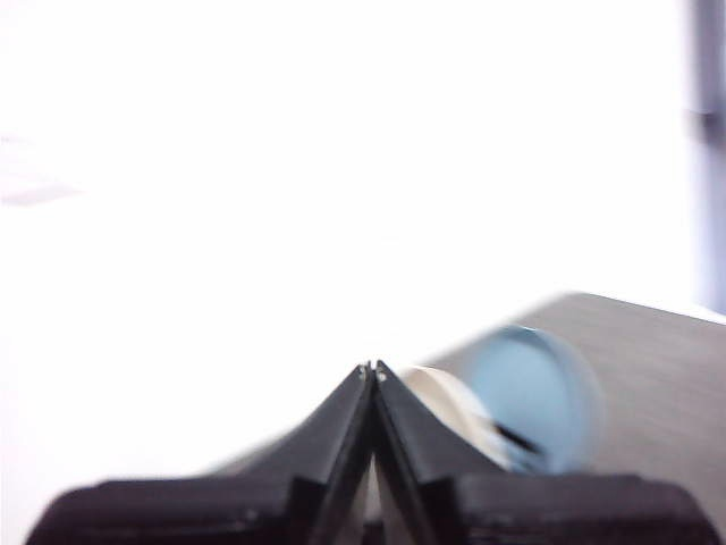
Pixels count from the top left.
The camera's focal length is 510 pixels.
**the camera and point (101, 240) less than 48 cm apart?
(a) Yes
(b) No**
b

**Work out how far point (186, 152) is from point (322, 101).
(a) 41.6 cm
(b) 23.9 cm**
b

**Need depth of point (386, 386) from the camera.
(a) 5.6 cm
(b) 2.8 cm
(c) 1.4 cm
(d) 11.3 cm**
d

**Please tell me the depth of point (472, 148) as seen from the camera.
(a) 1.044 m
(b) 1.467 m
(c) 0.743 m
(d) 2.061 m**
a

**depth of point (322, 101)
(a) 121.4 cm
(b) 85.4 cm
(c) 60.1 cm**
b

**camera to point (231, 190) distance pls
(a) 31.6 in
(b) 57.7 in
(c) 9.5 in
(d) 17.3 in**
a

